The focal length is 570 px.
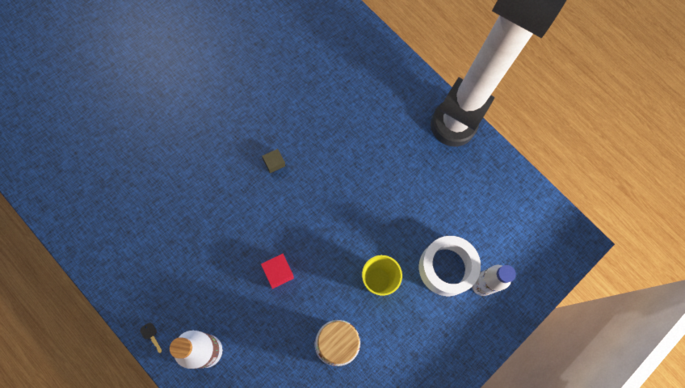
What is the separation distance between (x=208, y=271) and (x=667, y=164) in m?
1.673

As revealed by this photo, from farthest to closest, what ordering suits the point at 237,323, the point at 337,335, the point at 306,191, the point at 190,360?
the point at 306,191 → the point at 237,323 → the point at 337,335 → the point at 190,360

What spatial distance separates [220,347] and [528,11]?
76.0 centimetres

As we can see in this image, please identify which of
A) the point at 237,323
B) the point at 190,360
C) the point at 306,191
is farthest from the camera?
the point at 306,191

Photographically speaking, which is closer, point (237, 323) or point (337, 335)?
point (337, 335)

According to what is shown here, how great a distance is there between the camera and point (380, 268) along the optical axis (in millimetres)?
1116

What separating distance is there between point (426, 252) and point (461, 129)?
270 mm

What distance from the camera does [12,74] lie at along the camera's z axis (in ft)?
3.902

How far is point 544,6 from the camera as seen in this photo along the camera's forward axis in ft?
2.507

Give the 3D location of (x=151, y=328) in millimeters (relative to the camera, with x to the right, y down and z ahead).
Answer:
(-355, 250, 1060)

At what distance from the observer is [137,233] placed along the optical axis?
1112 millimetres

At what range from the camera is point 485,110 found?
3.525 feet

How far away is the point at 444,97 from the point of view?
1238 millimetres

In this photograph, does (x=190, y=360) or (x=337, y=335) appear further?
(x=337, y=335)

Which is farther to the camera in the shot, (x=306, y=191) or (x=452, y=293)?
(x=306, y=191)

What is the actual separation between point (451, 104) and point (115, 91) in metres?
0.692

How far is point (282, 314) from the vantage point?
1.086m

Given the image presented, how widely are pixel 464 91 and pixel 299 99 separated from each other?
361mm

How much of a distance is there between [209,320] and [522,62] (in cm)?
152.1

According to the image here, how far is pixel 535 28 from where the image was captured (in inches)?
31.01

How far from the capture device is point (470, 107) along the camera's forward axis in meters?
1.066

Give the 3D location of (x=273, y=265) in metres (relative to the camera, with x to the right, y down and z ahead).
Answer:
(-0.129, 0.134, 1.066)

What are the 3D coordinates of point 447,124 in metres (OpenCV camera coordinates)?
(0.214, -0.143, 1.170)
